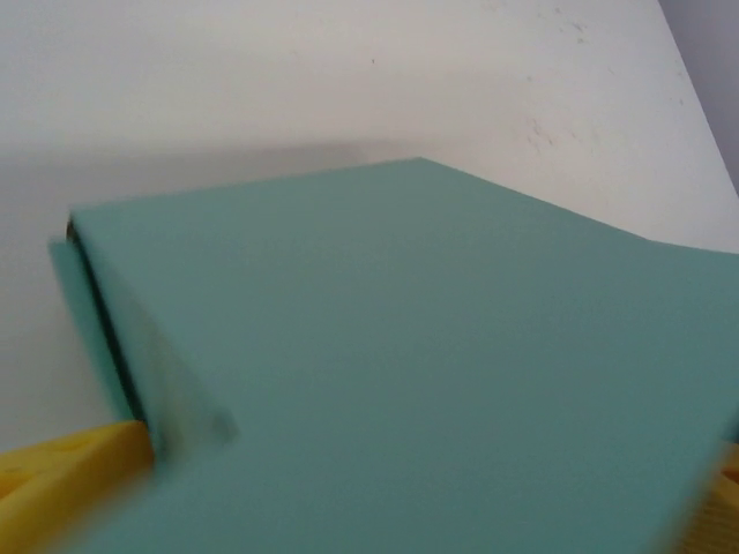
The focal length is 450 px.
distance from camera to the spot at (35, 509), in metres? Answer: 0.061
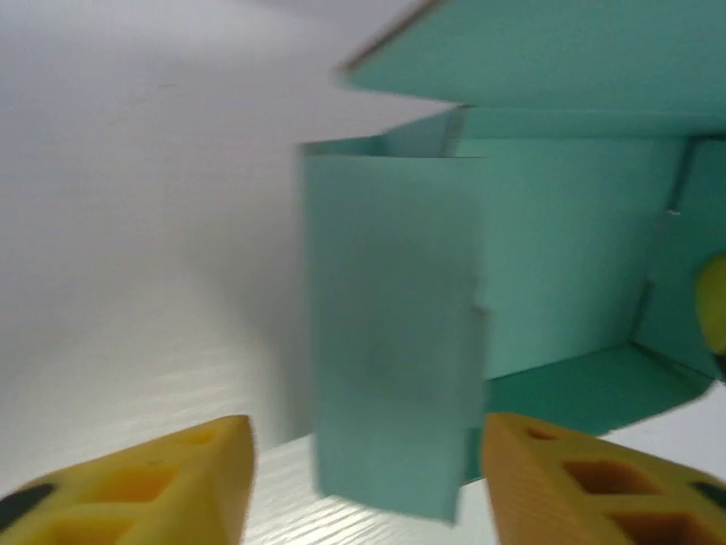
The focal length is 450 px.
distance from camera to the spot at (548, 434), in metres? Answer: 0.080
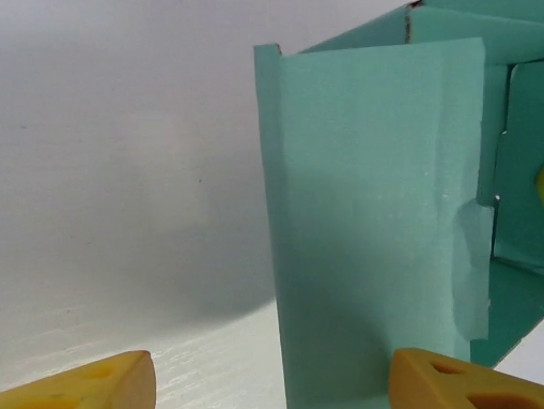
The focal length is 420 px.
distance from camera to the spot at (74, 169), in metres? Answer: 0.126
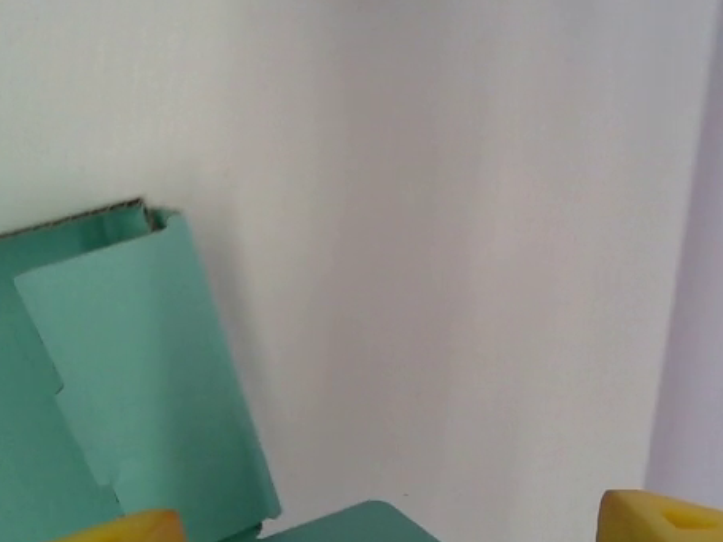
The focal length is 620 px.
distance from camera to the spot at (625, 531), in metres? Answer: 0.081
